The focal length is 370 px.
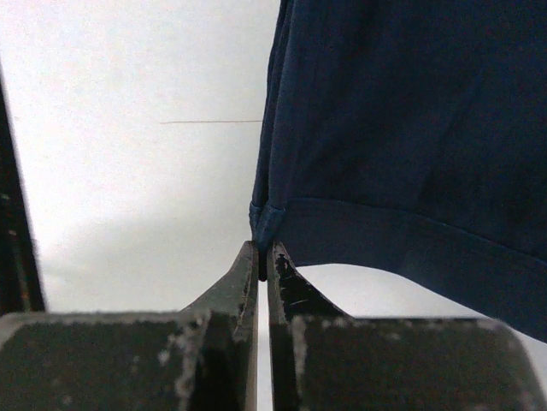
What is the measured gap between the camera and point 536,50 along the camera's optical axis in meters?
0.137

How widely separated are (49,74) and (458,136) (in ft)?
0.683

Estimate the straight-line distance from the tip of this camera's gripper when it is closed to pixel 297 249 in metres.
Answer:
0.014

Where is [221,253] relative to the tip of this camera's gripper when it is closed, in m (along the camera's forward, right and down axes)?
(0.053, -0.025, 0.009)

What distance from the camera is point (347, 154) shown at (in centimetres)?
14.5

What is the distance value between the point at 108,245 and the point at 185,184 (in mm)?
63

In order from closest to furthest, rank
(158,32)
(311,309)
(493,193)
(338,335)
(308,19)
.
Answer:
1. (338,335)
2. (311,309)
3. (308,19)
4. (493,193)
5. (158,32)

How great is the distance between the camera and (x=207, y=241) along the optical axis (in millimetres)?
202

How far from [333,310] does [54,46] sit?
205mm

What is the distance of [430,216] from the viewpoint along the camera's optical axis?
0.504 feet

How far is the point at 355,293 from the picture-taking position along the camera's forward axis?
0.194m

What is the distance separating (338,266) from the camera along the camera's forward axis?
0.630ft

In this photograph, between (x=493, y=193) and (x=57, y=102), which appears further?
(x=57, y=102)

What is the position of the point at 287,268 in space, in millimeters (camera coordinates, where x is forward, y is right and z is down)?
(111, 4, 19)

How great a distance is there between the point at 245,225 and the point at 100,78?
0.363 ft

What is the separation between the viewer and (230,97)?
18.4cm

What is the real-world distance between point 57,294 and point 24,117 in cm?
10.8

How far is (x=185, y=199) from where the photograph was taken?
20.0 cm

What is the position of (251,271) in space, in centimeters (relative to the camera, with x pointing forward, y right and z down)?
(10.8, -0.6, 1.9)

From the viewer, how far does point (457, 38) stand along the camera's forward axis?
0.453 ft

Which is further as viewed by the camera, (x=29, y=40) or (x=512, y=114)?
(x=29, y=40)

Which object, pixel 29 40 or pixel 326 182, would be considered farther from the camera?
pixel 29 40

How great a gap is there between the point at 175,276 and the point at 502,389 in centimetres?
19.6

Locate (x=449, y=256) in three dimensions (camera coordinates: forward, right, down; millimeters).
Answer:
(158, 75, 22)

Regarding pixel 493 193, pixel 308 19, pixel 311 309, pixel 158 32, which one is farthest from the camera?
pixel 158 32

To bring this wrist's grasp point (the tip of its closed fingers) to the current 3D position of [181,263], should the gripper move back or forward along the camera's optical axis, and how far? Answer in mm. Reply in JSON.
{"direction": "forward", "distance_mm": 58}

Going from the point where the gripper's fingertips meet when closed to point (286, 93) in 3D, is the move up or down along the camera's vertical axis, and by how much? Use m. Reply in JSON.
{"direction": "up", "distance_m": 0.058}
